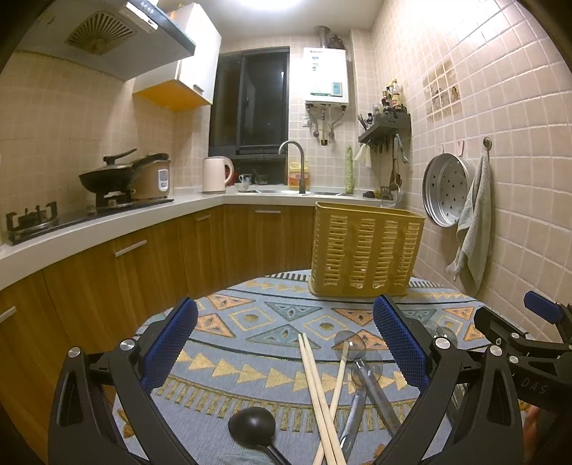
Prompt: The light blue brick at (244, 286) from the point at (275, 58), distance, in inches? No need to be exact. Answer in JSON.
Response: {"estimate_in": null}

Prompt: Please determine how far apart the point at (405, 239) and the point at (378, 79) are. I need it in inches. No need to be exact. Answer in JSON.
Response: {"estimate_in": 65}

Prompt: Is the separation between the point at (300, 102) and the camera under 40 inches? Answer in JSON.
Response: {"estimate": false}

